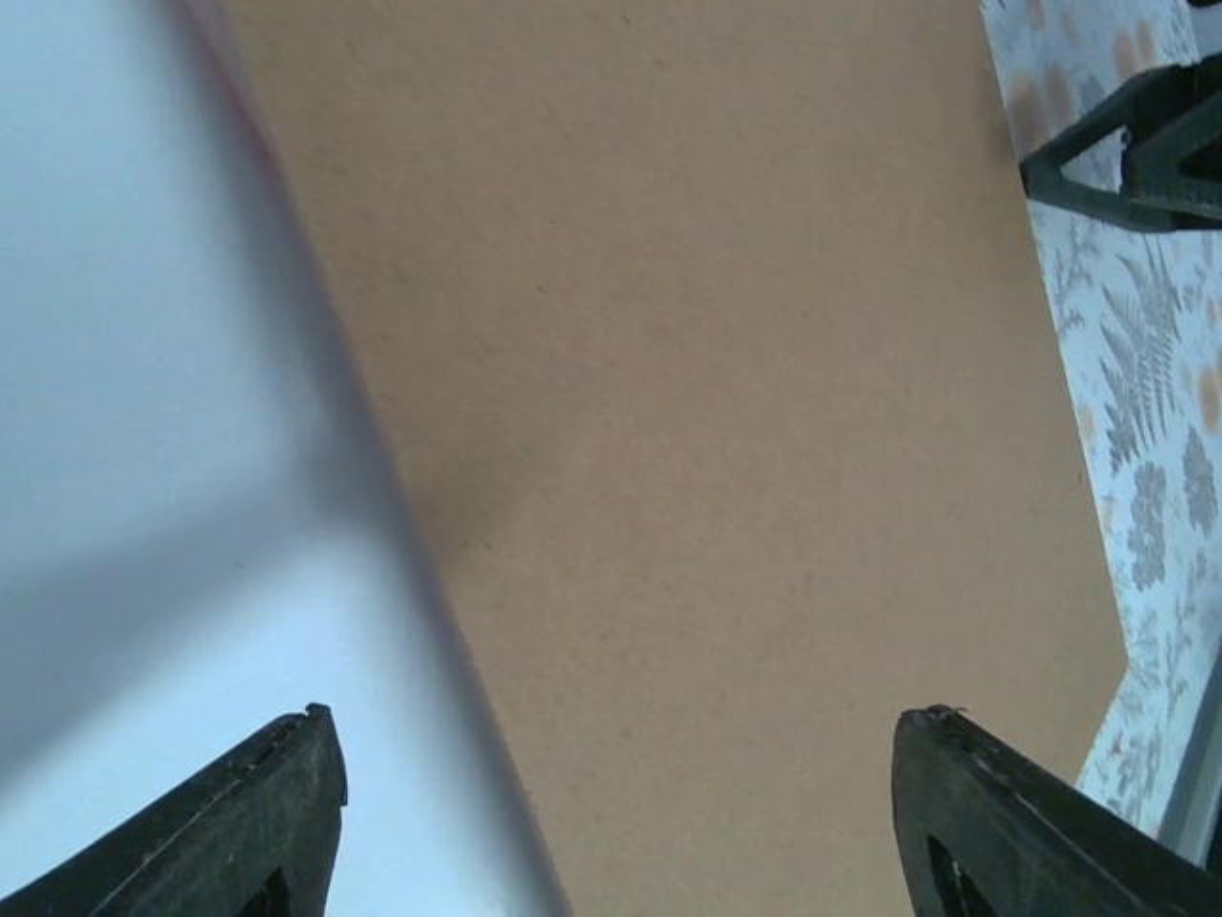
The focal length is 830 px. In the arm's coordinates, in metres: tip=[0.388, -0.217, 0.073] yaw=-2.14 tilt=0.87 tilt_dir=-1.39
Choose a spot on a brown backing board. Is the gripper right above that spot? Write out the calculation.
Brown backing board: at (665, 211)
Where the gripper would land: (375, 688)
Offset right in the picture ≈ 0.066 m
Offset up in the picture ≈ 0.101 m
Picture right, in the arm's axes = (cos(yaw), sin(yaw)) = (cos(-2.14), sin(-2.14)) = (-0.539, -0.842)
Picture up, in the arm's axes = (-sin(yaw), cos(yaw)) = (0.842, -0.539)
Move = offset right · picture right + offset up · picture up = 0.066 · (-0.539, -0.842) + 0.101 · (0.842, -0.539) = (0.049, -0.110) m
Target = tip + move = (0.388, -0.217) + (0.049, -0.110) = (0.437, -0.327) m
Length of the move = √(0.049² + (-0.110)²) = 0.120 m
Lined up (within 0.02 m)? 0.120 ≥ 0.02, so no
